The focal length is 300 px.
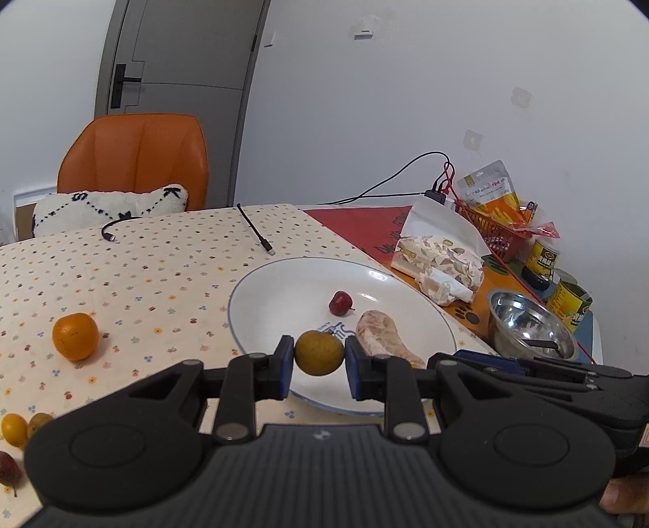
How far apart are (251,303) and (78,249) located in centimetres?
28.3

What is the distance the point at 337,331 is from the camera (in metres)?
0.291

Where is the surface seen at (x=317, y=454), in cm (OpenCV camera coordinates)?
(-0.1, 3.7, 5.3)

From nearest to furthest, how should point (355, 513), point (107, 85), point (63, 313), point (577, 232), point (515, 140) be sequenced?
1. point (355, 513)
2. point (63, 313)
3. point (577, 232)
4. point (515, 140)
5. point (107, 85)

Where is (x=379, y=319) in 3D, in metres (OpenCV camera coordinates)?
(0.058, 0.047, 0.294)

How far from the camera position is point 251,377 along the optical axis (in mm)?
88

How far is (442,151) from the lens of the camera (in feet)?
2.663

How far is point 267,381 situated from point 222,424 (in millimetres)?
36

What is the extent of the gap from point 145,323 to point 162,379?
0.197 metres

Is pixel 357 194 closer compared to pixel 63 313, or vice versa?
pixel 63 313

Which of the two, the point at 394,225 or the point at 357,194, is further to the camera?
the point at 357,194

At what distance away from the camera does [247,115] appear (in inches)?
62.32

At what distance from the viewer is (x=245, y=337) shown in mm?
223

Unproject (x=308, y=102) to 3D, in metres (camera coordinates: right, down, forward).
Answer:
(-0.054, -0.746, 1.189)

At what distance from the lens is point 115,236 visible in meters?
0.367

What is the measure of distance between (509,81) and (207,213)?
0.843 metres

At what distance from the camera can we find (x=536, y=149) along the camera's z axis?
596mm

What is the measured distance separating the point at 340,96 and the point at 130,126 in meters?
0.786

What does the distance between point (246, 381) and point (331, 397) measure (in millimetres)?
152

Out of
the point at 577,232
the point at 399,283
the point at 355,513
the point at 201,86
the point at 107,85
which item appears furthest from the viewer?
the point at 201,86

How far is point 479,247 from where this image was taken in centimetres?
39.4

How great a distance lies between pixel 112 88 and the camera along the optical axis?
1.013 m

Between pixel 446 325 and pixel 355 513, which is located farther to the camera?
pixel 446 325
